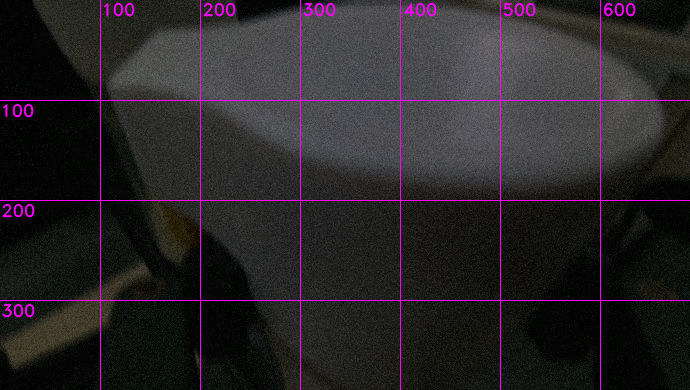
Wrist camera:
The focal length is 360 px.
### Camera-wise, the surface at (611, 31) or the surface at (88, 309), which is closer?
surface at (88, 309)

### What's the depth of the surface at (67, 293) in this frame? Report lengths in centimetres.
117.2

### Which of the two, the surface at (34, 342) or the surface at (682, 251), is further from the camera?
surface at (682, 251)

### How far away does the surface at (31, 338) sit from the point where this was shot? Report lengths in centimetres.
44.8

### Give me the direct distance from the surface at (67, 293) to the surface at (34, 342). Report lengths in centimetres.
91.3

